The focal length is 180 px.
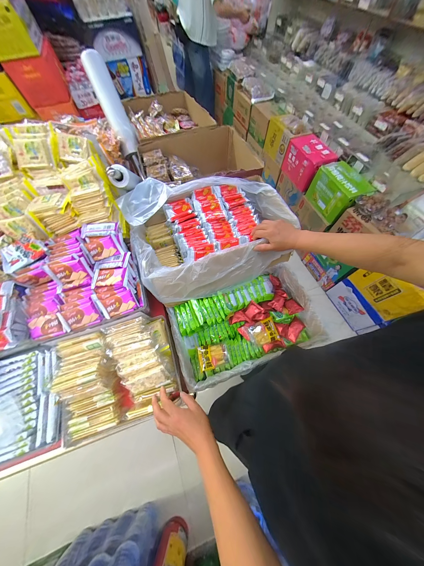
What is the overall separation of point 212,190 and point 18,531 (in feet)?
6.375

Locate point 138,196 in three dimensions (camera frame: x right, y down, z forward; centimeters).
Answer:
(-24.3, -28.6, 59.7)

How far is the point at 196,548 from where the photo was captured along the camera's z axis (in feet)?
2.997

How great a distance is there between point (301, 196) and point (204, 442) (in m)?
1.606

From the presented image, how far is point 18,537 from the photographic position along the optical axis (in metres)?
0.934

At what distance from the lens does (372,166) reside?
1.086 m

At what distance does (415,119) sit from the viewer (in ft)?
3.543

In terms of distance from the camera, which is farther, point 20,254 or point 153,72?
point 153,72

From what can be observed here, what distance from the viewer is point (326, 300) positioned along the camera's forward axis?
147.0cm

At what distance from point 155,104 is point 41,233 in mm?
983

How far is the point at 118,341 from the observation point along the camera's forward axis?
1.546 ft

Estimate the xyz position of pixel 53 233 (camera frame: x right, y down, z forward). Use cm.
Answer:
(-45.0, -14.0, 51.0)

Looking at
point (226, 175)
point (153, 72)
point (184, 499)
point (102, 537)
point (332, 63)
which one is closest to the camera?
point (226, 175)

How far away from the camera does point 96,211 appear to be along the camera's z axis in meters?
0.502

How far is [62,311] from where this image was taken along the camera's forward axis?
0.447 metres

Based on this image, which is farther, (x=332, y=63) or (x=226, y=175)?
(x=332, y=63)

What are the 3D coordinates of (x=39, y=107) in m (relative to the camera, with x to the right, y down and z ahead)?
(-1.208, -1.228, 1.263)

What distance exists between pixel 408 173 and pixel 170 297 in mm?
1498

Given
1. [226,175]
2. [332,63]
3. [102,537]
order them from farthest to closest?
[332,63]
[102,537]
[226,175]

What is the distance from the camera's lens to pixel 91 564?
693mm

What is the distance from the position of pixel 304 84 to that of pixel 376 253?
77.01 inches

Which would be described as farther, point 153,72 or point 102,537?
point 153,72

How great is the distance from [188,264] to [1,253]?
454mm
